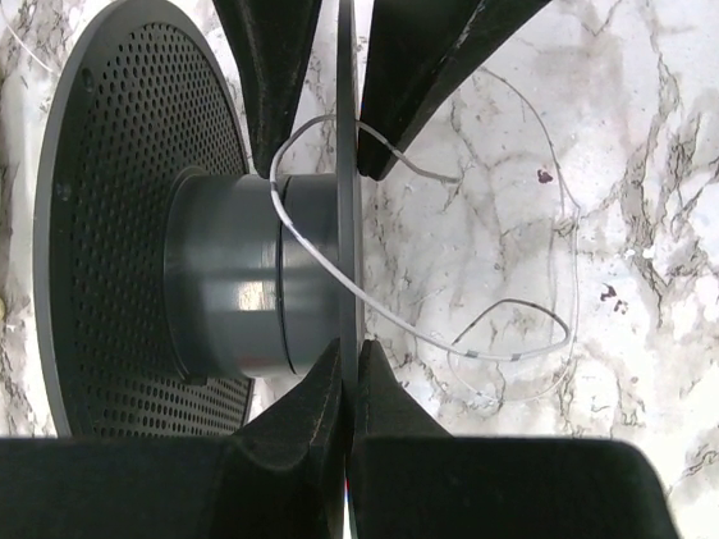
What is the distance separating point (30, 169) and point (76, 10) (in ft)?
0.348

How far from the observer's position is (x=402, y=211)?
0.307 metres

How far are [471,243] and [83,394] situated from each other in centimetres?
23.1

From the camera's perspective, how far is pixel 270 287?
0.162 meters

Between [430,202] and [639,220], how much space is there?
0.408 feet

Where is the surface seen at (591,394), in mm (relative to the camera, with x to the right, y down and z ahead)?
(140, 75, 293)

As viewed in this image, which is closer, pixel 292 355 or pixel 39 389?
pixel 292 355

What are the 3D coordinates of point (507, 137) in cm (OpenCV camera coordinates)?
(8.9, -7.9, 30.1)

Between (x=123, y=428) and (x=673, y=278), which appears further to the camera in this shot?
(x=673, y=278)

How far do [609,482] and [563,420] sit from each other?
29.5 centimetres

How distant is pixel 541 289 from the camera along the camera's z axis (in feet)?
0.974

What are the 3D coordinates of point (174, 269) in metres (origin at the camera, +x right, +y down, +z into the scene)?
(-0.059, 0.000, 0.161)

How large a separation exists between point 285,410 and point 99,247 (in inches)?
2.68

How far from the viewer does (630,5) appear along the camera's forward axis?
294 millimetres

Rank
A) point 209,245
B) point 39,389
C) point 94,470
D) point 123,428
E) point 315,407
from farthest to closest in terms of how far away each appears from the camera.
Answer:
1. point 39,389
2. point 209,245
3. point 123,428
4. point 315,407
5. point 94,470

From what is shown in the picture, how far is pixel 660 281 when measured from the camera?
0.290 meters

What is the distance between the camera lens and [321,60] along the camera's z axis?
1.029 ft

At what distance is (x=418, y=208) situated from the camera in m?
0.306

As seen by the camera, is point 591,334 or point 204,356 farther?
point 591,334

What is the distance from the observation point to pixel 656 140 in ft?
0.955

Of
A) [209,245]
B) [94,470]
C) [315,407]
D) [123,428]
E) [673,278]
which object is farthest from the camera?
[673,278]

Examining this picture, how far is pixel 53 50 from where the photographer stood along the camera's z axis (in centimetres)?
33.3

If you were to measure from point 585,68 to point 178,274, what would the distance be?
26.4 cm
